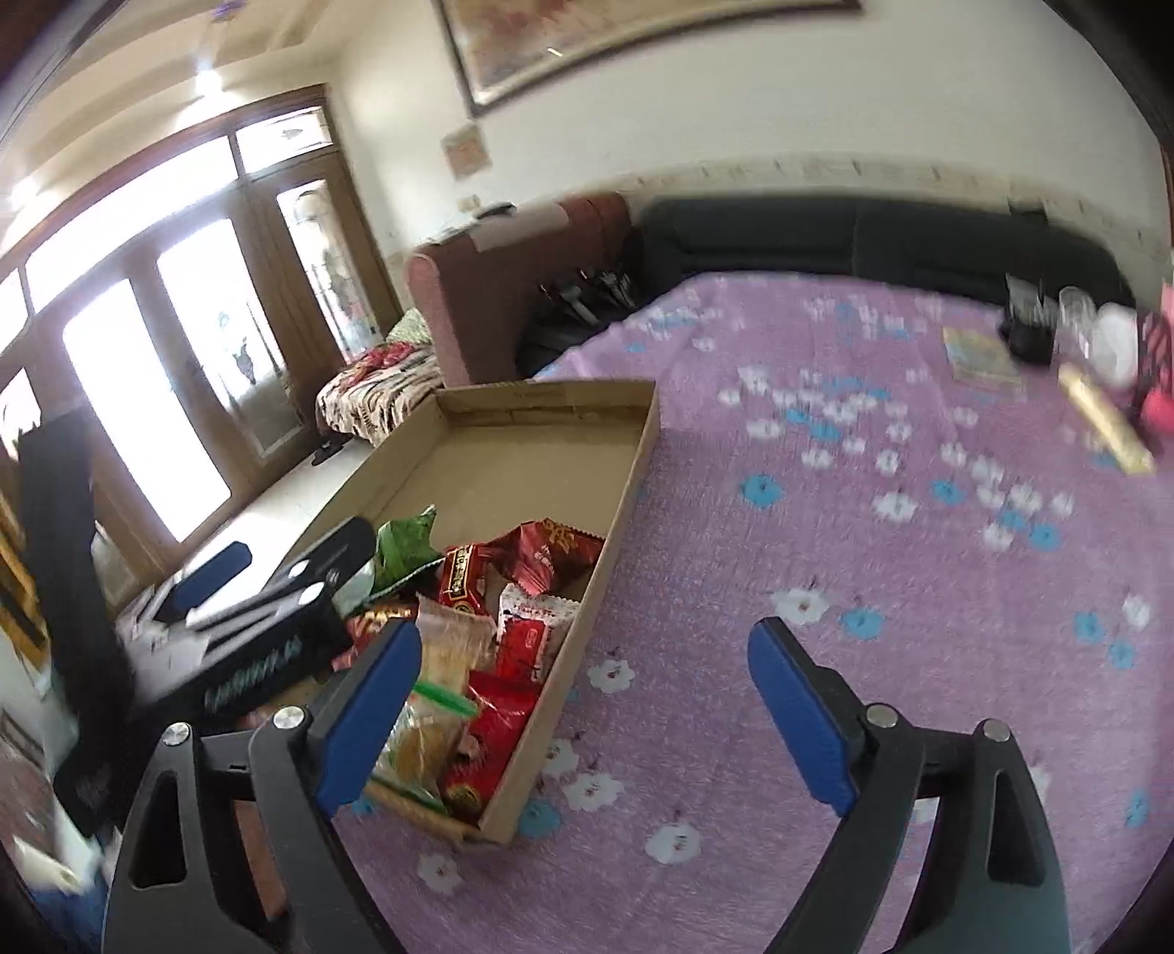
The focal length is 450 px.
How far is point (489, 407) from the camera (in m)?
0.376
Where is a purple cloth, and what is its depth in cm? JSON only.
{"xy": [943, 538], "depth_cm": 19.0}
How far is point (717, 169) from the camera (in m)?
1.341
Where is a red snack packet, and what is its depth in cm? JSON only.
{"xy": [544, 555], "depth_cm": 20.7}
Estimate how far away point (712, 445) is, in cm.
30.4
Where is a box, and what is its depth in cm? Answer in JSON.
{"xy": [499, 459], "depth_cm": 34.3}
